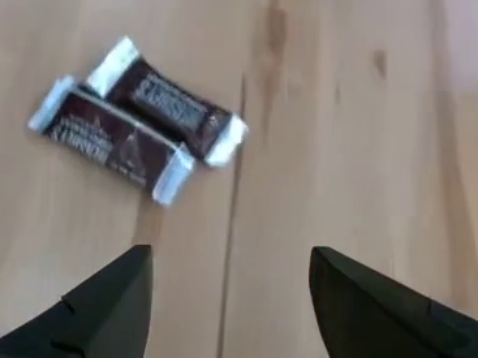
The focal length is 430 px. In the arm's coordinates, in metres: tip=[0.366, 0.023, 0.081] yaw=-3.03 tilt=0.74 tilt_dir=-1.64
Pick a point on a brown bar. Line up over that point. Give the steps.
Brown bar: at (76, 120)
Going straight down, the gripper lands at: (195, 307)
Gap right in the image ≈ -0.058 m
Gap up in the image ≈ 0.081 m
Image right, in the arm's axes = (cos(yaw), sin(yaw)) = (cos(-3.03), sin(-3.03)) = (-0.994, -0.111)
Image up, in the arm's axes = (-sin(yaw), cos(yaw)) = (0.111, -0.994)
Move = gap right × image right + gap up × image up = -0.058 × (-0.994, -0.111) + 0.081 × (0.111, -0.994) = (0.067, -0.074) m
Goal = tip + move = (0.366, 0.023) + (0.067, -0.074) = (0.433, -0.051) m
Distance to move = √(0.067² + (-0.074)²) = 0.100 m
Lined up before moving (within 0.02 m)? 0.100 ≥ 0.02, so no
